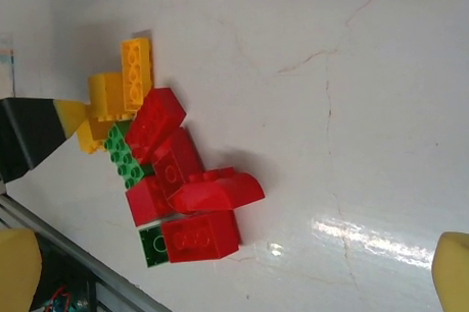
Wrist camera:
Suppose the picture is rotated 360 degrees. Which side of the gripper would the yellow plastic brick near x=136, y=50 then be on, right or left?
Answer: left
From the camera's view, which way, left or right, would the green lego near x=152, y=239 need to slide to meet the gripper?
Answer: right
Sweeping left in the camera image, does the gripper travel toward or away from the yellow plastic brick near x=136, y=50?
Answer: toward
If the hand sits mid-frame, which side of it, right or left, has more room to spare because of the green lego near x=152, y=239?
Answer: right
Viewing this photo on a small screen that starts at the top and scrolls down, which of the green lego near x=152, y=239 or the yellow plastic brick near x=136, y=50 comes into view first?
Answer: the yellow plastic brick
